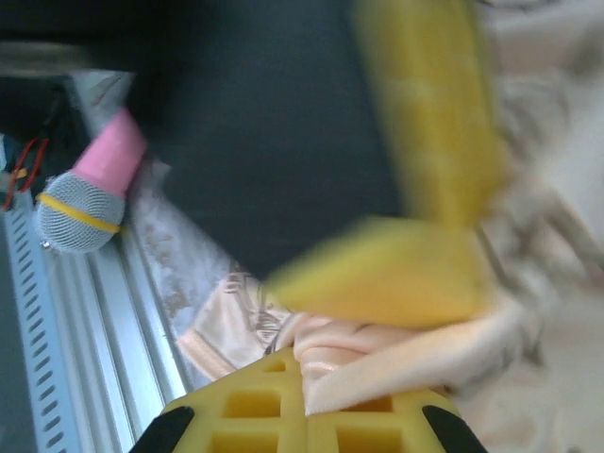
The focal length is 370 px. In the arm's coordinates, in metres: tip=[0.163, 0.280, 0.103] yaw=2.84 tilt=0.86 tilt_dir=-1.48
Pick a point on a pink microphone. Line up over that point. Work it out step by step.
Pink microphone: pixel (82, 203)
Going straight down, the gripper lands at: (384, 359)
Offset right in the image ≈ -0.179 m
Offset up in the image ≈ 0.097 m
Image right, in the arm's axes = (cos(yaw), sin(yaw)) = (cos(2.84), sin(2.84)) = (-0.955, 0.297)
Image up, in the arm's axes = (-sin(yaw), cos(yaw)) = (-0.297, -0.955)
Move = offset right * image right + offset up * image up = -0.179 * (-0.955, 0.297) + 0.097 * (-0.297, -0.955) = (0.142, -0.146) m
Target = tip + move = (0.163, 0.280) + (0.142, -0.146) = (0.305, 0.134) m
Distance to move = sqrt(0.142^2 + (-0.146)^2) = 0.204 m
Lined up already (within 0.02 m)? 0.204 >= 0.02, so no
